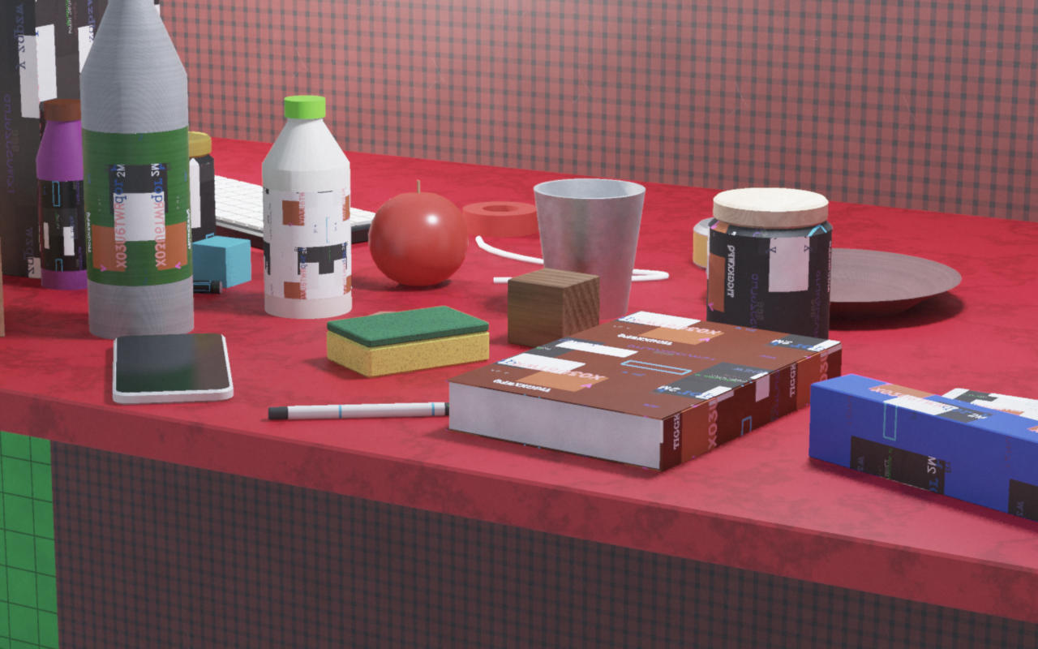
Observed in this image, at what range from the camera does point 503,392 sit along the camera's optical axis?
1.519 metres

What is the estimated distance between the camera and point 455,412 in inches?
60.75

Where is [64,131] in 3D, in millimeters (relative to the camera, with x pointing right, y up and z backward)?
(-351, 149, -1912)

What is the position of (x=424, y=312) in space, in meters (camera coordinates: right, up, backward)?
(-0.066, 0.008, -1.740)

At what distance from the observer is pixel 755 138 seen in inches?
92.16

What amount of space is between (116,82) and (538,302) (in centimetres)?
33.3

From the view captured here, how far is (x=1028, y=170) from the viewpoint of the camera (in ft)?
7.252

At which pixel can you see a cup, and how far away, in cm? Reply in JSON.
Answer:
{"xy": [592, 233], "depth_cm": 181.5}

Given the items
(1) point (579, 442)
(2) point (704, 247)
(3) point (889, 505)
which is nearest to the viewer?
(3) point (889, 505)

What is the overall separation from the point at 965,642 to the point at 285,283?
84.2 centimetres

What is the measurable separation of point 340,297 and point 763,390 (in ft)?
1.368

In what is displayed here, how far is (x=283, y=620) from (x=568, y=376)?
1.274m

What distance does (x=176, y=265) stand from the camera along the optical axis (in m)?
1.776

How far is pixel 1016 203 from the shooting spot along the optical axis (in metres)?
2.222

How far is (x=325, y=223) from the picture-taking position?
1.829 metres

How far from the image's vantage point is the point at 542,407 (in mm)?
1504

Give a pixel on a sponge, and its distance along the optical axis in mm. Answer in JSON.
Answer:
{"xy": [407, 341], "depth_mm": 1680}

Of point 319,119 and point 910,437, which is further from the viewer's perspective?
point 319,119

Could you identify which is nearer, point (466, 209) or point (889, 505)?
point (889, 505)
